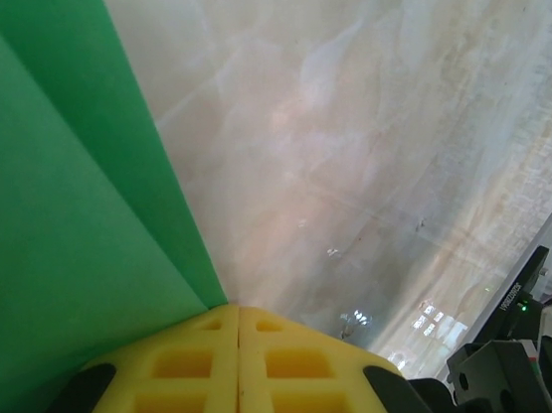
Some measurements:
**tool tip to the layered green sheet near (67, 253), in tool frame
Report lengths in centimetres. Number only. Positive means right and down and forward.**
[-2.6, -3.7, -2.2]

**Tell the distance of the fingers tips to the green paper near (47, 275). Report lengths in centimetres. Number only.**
5.1

